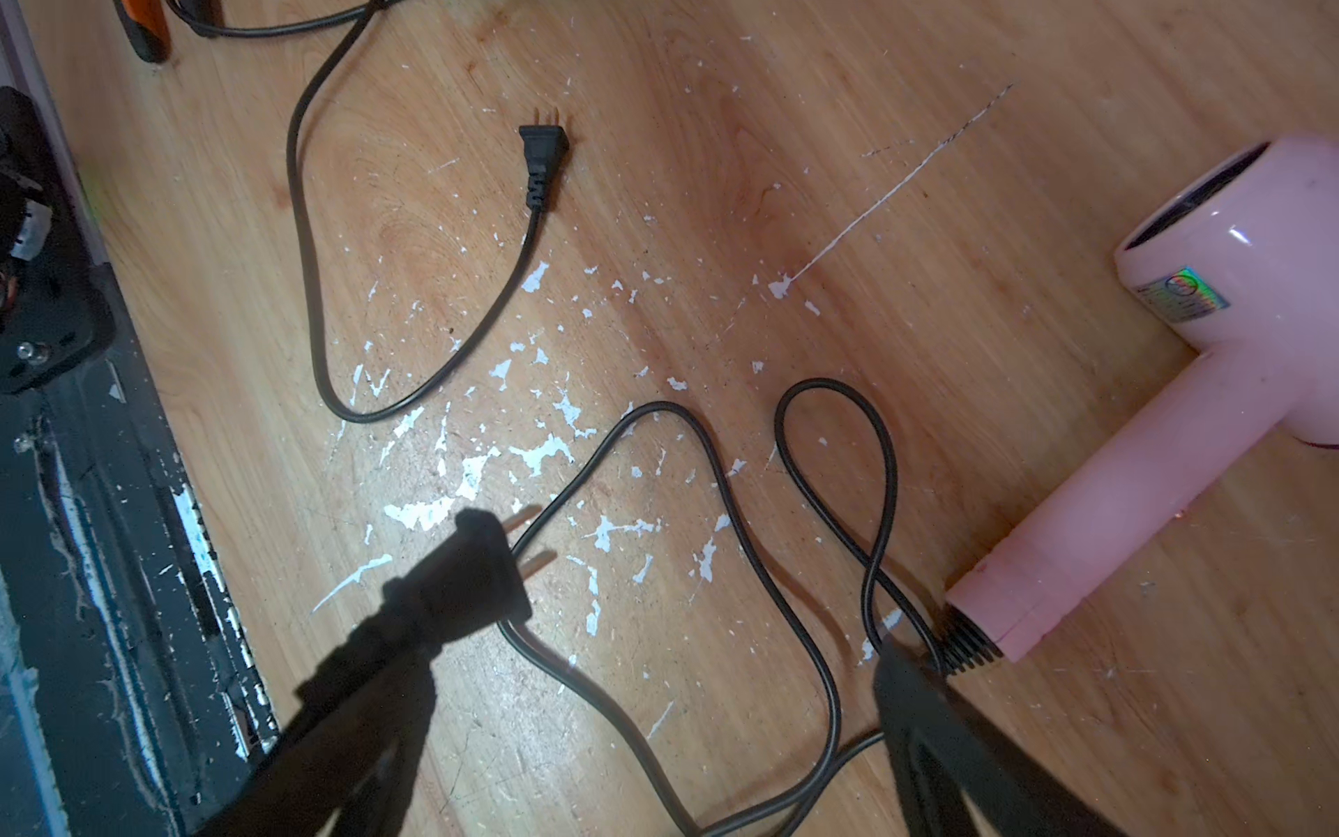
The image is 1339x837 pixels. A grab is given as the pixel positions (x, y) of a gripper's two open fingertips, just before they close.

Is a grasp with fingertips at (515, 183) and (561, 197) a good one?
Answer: Yes

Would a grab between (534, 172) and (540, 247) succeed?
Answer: No

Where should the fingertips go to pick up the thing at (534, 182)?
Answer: [[511, 194], [564, 209]]

